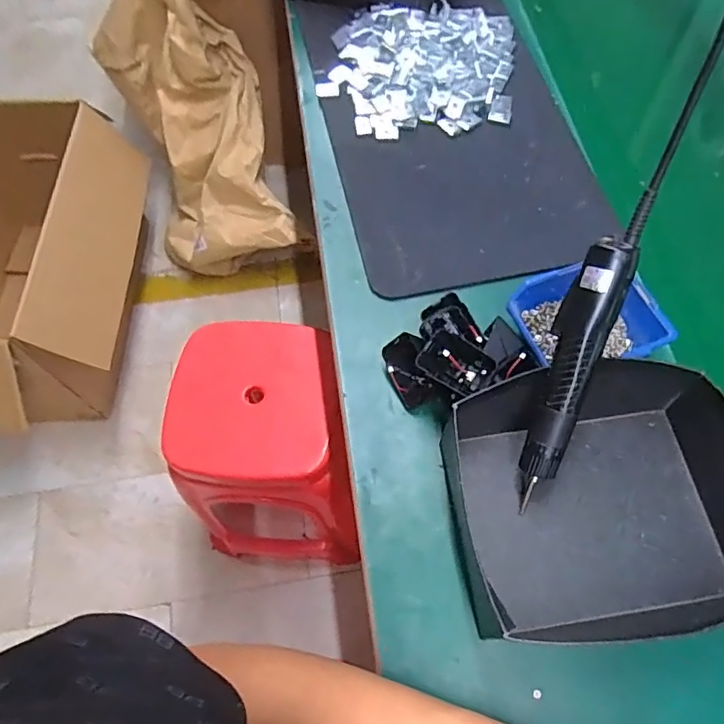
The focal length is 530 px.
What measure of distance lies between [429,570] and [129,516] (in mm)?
1007

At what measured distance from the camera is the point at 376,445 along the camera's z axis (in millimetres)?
512

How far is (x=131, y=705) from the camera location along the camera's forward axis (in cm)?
23.8

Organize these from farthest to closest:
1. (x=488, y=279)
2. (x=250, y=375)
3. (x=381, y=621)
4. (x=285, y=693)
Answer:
(x=250, y=375), (x=488, y=279), (x=381, y=621), (x=285, y=693)

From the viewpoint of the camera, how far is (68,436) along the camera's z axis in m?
1.330

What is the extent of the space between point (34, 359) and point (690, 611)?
1.169m

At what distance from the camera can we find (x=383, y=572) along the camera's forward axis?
1.473ft

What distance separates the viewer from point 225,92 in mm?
1386

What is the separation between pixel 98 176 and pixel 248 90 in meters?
0.402

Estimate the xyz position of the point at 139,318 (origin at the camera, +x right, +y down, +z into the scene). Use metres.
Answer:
(-0.611, -0.115, 1.526)

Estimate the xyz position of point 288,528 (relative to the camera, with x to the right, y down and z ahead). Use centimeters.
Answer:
(-16.7, 38.4, 120.1)

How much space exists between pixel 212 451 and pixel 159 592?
22.05 inches

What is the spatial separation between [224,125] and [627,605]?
4.361ft

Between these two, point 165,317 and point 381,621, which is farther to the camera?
point 165,317

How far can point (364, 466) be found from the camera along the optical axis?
1.637 feet

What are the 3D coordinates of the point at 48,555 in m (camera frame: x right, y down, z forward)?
(-0.697, 0.436, 1.196)

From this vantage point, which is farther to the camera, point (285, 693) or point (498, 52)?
point (498, 52)

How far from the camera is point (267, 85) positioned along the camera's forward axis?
1.519 m

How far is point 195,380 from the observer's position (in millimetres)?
881

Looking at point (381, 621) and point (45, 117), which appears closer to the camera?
point (381, 621)

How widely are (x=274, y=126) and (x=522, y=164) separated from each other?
3.549 feet

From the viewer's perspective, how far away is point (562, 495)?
1.569ft

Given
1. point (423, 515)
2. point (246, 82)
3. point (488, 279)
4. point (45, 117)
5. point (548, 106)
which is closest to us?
point (423, 515)
